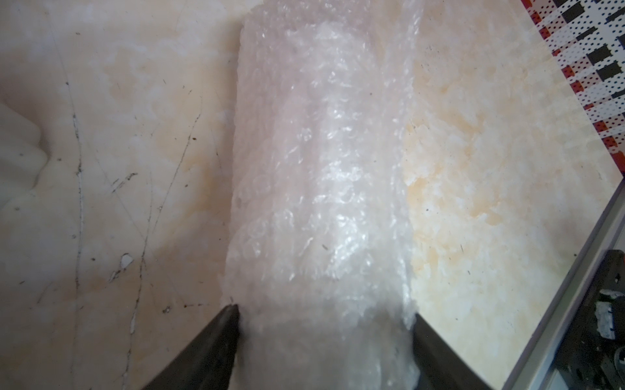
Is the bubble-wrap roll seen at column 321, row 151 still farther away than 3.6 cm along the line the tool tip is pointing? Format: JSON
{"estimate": false}
